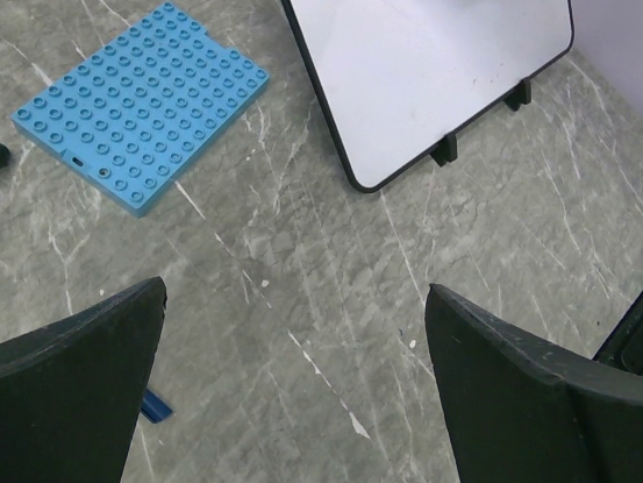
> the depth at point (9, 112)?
37.3 cm.
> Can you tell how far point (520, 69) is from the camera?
52.9 cm.
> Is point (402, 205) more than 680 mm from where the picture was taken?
No.
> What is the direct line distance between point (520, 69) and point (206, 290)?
43.5 cm.
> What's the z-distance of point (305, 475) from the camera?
34.3 cm.
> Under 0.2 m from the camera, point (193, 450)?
No.
